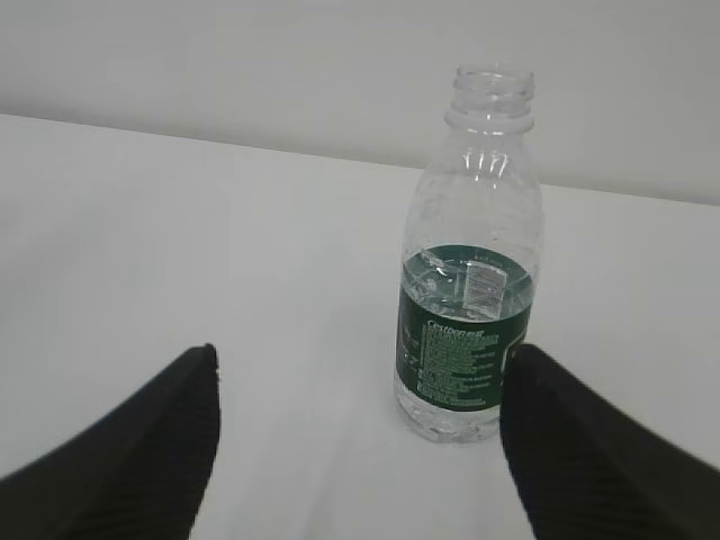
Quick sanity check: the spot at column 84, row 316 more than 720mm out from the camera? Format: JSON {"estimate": false}
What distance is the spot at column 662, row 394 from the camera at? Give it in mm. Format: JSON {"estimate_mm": 302}
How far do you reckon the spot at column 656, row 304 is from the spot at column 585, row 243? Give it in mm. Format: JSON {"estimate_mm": 77}
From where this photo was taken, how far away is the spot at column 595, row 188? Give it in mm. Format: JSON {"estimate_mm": 516}
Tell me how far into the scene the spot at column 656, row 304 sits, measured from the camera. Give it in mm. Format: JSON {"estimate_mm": 368}
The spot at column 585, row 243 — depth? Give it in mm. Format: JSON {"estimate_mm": 430}
